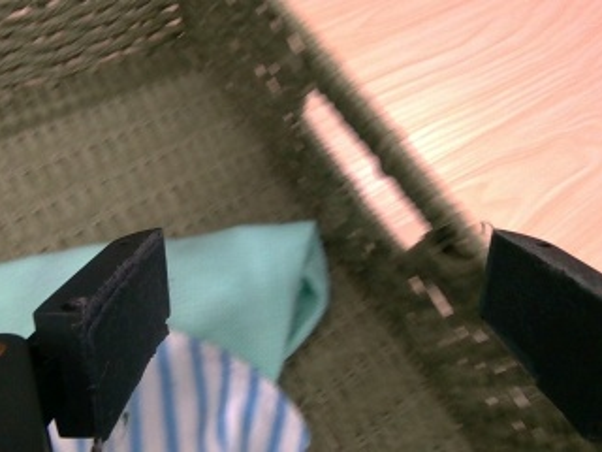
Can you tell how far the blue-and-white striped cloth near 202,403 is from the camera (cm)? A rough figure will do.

19 centimeters

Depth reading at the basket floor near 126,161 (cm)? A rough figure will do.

25 centimeters

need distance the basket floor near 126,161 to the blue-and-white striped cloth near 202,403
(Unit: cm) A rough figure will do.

15 centimeters

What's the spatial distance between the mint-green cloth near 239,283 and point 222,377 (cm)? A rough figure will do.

5 centimeters

